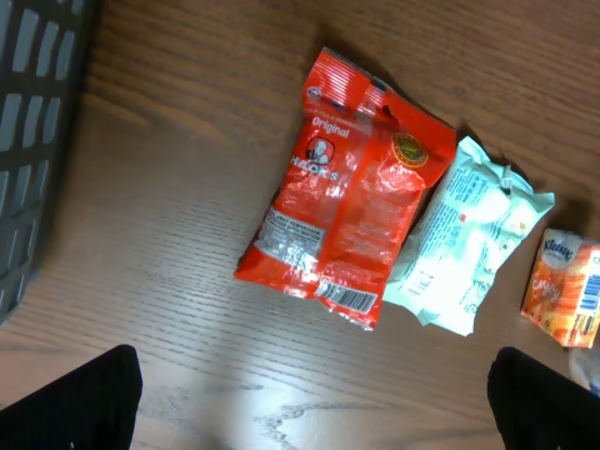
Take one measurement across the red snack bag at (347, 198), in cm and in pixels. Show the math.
Physical size ≈ 15.2 cm
Edges: (309, 297), (391, 88)
Size in the image = √((391 - 309)² + (297 - 88)²) = 225 px
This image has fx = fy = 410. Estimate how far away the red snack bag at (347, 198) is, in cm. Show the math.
Depth = focal length × physical size / size in the image = 410 × 15.2 / 225 = 27.7 cm
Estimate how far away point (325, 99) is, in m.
0.260
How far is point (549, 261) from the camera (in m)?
0.301
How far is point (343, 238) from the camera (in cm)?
27.3
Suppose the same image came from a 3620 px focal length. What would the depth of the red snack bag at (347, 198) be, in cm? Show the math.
Depth = focal length × physical size / size in the image = 3620 × 15.2 / 225 = 244.6 cm
